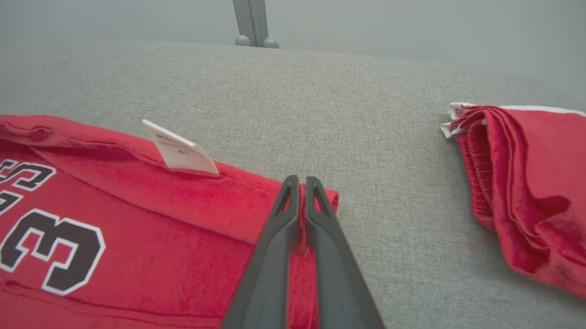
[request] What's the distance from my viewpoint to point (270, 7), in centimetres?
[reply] 52.0 centimetres
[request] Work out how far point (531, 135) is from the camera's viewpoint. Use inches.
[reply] 5.5 inches
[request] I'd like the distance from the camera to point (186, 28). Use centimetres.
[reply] 58.7 centimetres
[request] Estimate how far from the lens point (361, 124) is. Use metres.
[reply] 0.214 metres
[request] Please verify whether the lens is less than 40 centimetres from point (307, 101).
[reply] Yes
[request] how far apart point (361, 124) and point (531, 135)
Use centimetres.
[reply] 11.6 centimetres
